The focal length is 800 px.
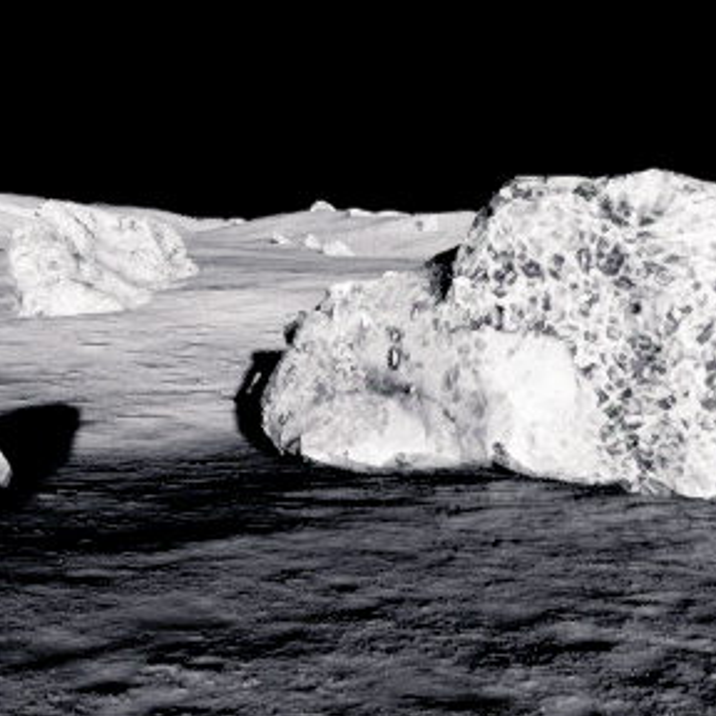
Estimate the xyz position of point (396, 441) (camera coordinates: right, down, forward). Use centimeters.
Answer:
(100, 207, 1928)

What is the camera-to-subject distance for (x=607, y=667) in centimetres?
898

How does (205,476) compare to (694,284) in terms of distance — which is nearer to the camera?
(694,284)

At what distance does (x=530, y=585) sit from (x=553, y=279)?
7.77m

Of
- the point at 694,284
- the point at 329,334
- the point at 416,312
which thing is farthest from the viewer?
the point at 329,334

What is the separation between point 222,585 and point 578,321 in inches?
371

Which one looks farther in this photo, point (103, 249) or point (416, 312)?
point (103, 249)

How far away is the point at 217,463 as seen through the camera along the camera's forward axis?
2544 cm

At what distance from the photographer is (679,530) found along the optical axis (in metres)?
14.9

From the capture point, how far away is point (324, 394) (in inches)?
867

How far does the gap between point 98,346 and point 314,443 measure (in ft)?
102

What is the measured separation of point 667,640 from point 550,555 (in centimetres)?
390

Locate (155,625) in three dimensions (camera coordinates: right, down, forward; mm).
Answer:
(-2648, 3582, 10676)

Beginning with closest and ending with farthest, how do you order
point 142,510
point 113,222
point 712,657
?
point 712,657 < point 142,510 < point 113,222

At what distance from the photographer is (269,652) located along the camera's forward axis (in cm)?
967

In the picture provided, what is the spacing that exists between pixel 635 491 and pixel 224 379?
27.8 m

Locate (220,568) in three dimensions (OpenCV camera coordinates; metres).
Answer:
(-2.24, 3.52, 13.31)

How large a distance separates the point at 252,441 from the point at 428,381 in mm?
12712

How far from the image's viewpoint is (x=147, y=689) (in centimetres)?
870

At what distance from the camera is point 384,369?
20.8m

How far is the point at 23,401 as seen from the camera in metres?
36.7

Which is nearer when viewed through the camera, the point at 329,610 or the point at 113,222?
the point at 329,610

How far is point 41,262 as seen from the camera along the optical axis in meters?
59.4
